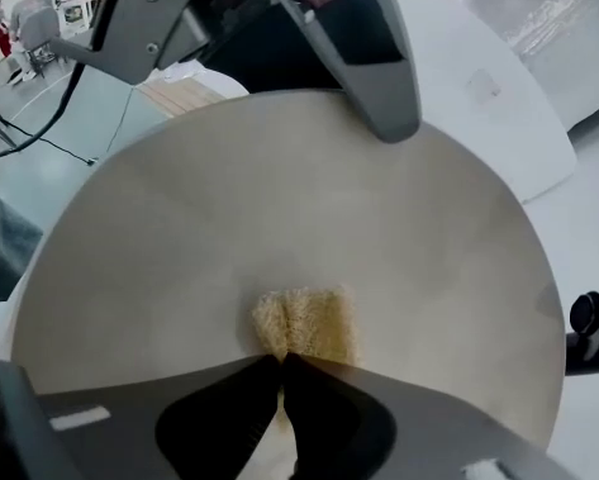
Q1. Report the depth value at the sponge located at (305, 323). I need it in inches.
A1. 4.4 inches, roughly.

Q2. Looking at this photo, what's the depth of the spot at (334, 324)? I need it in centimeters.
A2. Roughly 11.5 centimeters.

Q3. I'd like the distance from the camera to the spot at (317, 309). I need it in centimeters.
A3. Roughly 11.6 centimeters.

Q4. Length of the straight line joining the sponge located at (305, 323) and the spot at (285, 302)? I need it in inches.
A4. Roughly 0.8 inches.

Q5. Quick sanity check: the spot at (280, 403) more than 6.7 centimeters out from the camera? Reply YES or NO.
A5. YES

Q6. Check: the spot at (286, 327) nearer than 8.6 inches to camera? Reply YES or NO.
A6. YES

